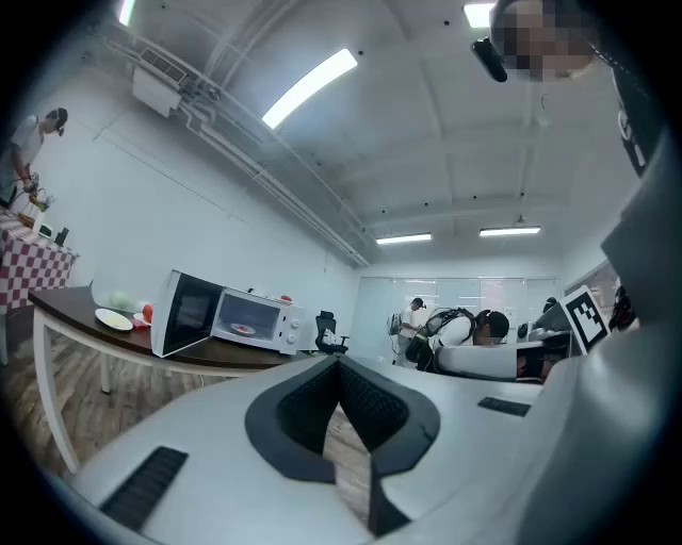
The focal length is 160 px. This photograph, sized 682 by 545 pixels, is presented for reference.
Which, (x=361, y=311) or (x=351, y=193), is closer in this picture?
(x=351, y=193)

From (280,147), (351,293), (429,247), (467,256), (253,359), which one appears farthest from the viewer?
(351,293)

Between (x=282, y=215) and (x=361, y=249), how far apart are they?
2.304 metres

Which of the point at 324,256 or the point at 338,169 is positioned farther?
the point at 324,256

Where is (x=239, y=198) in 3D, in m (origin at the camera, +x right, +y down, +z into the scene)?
(-1.656, -1.187, 2.258)

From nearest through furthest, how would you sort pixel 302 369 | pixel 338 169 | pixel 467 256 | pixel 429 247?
pixel 302 369 → pixel 338 169 → pixel 467 256 → pixel 429 247

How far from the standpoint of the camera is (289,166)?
243.7cm

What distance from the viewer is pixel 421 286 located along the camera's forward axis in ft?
11.943

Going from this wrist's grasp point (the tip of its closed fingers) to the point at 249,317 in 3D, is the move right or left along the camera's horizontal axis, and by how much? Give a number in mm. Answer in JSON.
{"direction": "left", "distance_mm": 536}

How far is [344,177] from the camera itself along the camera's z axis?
2976 millimetres

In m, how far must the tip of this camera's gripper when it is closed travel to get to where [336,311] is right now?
4.128

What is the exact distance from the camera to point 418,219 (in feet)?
10.892

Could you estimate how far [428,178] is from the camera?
2.566 meters

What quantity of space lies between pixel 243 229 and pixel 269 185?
0.820 meters

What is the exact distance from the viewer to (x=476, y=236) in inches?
127.16

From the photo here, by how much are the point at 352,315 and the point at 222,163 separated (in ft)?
14.671

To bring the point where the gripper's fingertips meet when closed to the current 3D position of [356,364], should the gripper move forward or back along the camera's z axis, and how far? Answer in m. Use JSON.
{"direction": "back", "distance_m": 0.020}

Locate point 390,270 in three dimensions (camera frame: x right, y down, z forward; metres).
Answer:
(1.360, 0.010, 4.220)

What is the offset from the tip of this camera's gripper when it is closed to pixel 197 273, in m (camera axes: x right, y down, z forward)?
(-1.997, -0.018, 1.704)

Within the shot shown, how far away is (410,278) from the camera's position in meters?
3.845

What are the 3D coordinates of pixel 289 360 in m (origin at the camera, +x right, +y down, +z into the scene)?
(-0.228, 0.405, 0.650)

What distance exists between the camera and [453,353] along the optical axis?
0.117m

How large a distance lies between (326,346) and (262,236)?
7.574ft

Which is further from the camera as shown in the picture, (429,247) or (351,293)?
(351,293)

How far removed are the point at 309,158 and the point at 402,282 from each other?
3.505 metres

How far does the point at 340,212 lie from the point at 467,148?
2.721 metres

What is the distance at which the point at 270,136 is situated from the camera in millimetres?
2014
